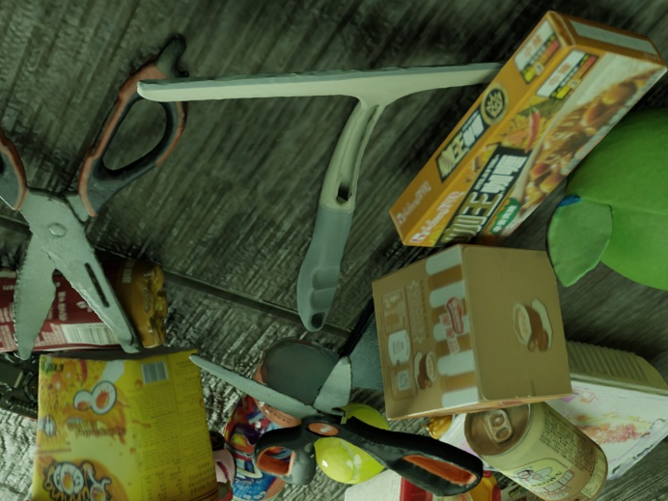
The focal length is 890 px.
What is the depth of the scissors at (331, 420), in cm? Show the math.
Opposite edges: (191, 356), (481, 479)
Real span across the line of sight: about 20.0 cm
Span in pixels = sqrt((481 - 191)^2 + (479 - 356)^2) = 315 px
Depth = focal length * real span / span in pixels = 890 * 20.0 / 315 = 56.5 cm
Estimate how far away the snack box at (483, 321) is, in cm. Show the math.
Opposite edges: (377, 339), (562, 316)
Real span across the line of sight: about 11.6 cm
Span in pixels = sqrt((562 - 377)^2 + (339 - 316)^2) = 186 px
Depth = focal length * real span / span in pixels = 890 * 11.6 / 186 = 55.5 cm
